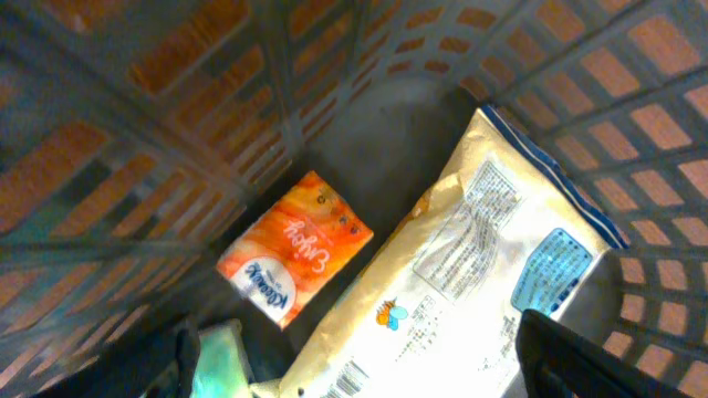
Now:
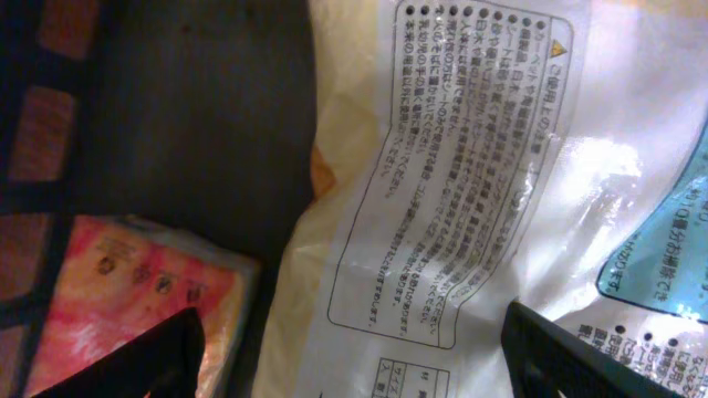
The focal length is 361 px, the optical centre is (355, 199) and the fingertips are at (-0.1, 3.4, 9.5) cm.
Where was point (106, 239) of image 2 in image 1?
[323, 188]
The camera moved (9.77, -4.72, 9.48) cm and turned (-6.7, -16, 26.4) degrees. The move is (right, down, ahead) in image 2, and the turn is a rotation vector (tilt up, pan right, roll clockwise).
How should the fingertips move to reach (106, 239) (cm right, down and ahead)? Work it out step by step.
Same point in image 1: (323, 188)
Lens distortion: small
Corrected for the turn = (323, 188) rotated by (6.7, 16, -26.4) degrees = (410, 139)
Parallax in x = 410 − 106 = 304 px
Pixels from centre = 410 − 355 = 55 px
Depth = (focal length × move right − pixels from centre × move ahead) ÷ parallax = (361 × 9.77 − 55 × 9.48) ÷ 304 = (3526.97 − 521.4) ÷ 304 = 3005.57 ÷ 304 = 9.9 cm
Right of the camera = (x − centre x) × depth ÷ focal length = (106 − 355) × 9.9 ÷ 361 = -6.8 cm
Down from the camera = (y − centre y) × depth ÷ focal length = (239 − 199) × 9.9 ÷ 361 = 1.1 cm
Offset = (right, down, depth) − fingertips = (-6.8, 1.1, 9.9) − (-0.1, 3.4, 9.5) = (-6.7, -2.3, 0.4) cm
If I closed now, would that point be between the fingertips? no
